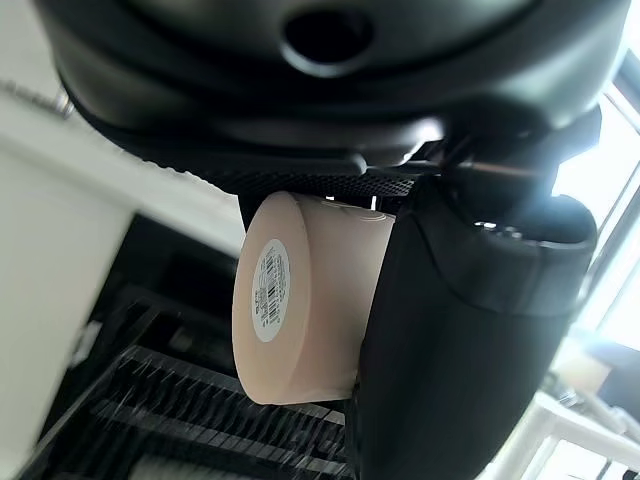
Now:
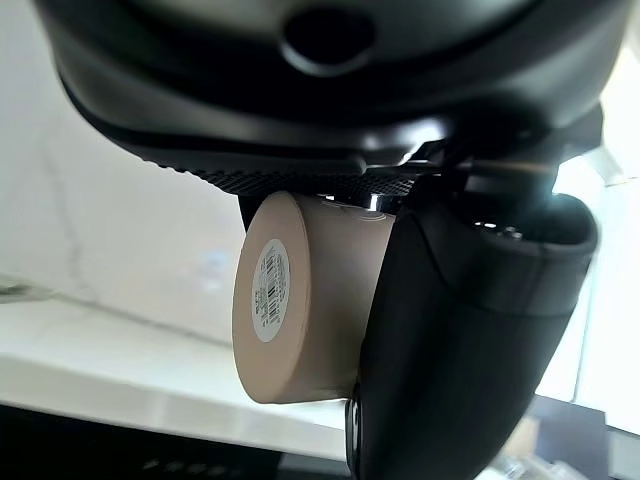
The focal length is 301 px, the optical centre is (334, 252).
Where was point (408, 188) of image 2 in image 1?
on the gripper
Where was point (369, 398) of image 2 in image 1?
on the gripper
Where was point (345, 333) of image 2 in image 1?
moved
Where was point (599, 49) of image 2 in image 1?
on the gripper
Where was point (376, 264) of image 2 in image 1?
moved
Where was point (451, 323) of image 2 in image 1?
on the gripper
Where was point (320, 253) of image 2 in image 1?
moved
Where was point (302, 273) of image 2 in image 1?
moved
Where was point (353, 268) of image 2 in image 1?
moved
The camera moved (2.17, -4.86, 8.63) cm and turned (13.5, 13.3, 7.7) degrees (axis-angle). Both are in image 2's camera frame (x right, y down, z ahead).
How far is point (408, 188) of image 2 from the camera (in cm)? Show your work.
In image 1: it moves with the camera, so can't triangulate
Estimated depth ≈ 9.4 cm
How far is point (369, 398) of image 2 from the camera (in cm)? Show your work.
In image 1: it moves with the camera, so can't triangulate
Estimated depth ≈ 7.4 cm
